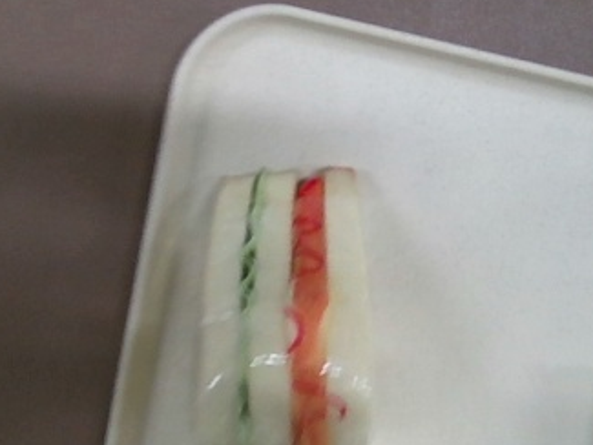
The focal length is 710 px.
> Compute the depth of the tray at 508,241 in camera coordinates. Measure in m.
0.265 metres
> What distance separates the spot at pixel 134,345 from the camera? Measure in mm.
266 millimetres
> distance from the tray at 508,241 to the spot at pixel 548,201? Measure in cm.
2.1 centimetres
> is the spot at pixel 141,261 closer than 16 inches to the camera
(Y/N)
Y
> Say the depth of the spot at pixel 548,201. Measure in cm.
26.3 centimetres
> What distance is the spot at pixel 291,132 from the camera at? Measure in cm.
25.5 centimetres
